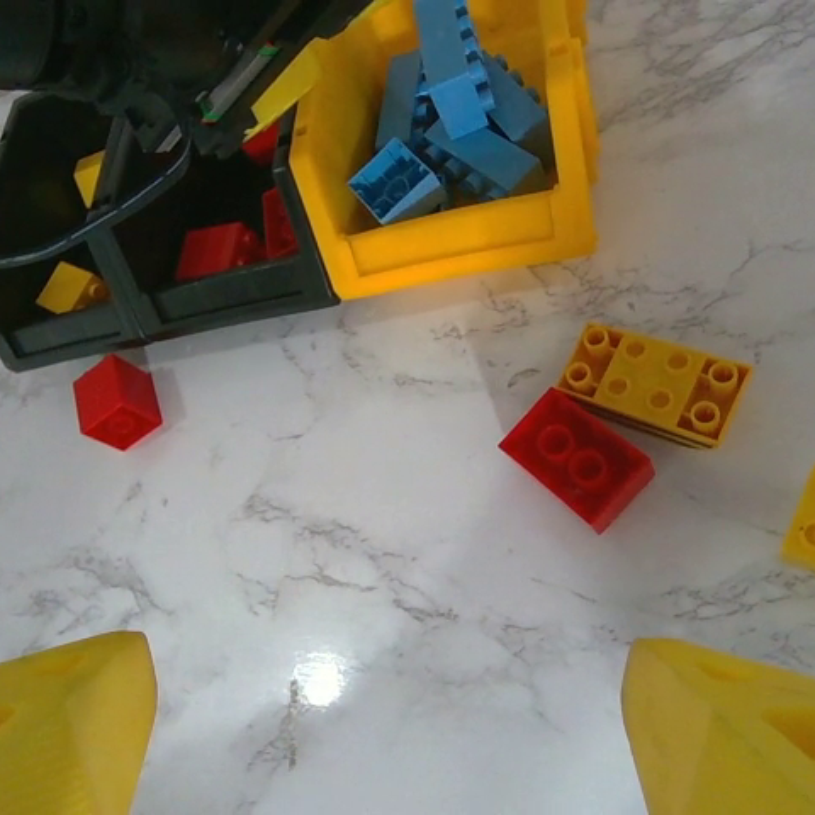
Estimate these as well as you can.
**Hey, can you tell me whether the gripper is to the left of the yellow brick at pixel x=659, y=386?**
yes

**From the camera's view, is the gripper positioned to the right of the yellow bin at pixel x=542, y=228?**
no

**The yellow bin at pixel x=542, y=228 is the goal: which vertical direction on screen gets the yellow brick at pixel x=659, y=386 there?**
up

